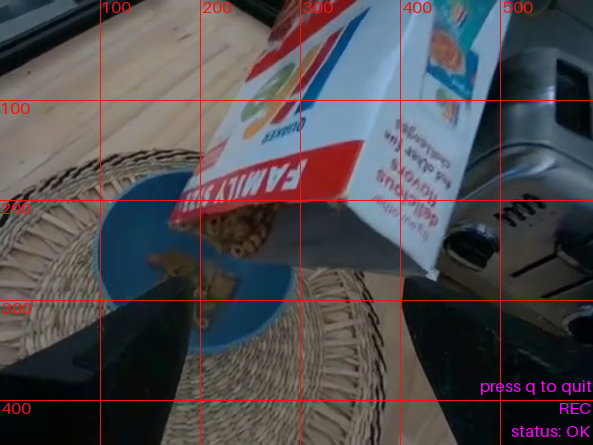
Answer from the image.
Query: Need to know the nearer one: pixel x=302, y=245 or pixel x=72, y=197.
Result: Pixel x=302, y=245 is in front.
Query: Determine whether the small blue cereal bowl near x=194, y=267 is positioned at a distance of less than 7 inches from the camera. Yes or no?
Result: No
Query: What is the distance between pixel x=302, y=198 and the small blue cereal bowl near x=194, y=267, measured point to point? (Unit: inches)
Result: They're about 8.6 inches apart.
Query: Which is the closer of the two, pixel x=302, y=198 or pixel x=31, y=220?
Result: Pixel x=302, y=198 is closer to the camera.
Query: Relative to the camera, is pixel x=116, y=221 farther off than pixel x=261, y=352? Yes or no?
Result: No
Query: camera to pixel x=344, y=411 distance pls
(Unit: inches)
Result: Roughly 13.8 inches from the viewpoint.
